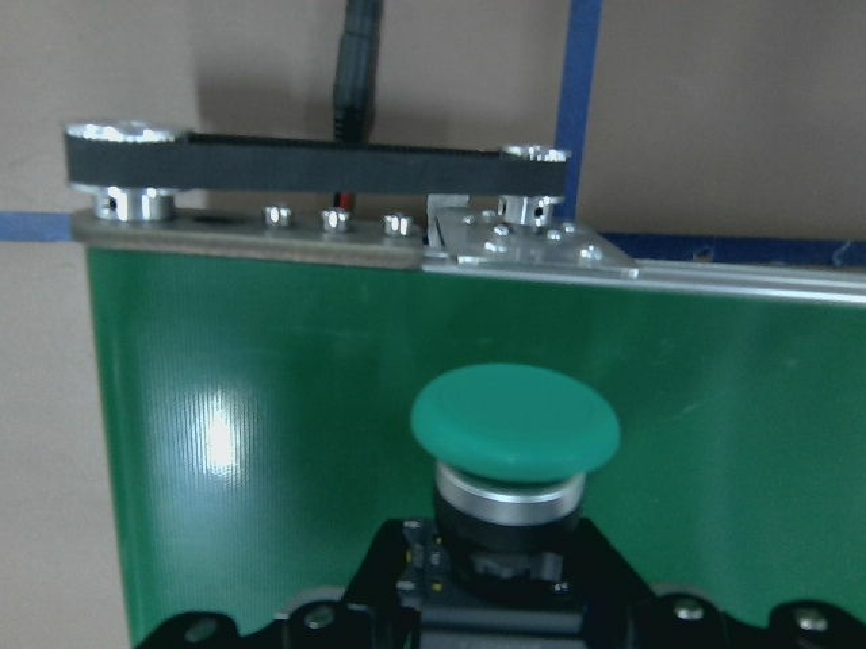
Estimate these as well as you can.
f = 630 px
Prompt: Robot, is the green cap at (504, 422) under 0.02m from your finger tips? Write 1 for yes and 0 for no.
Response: 0

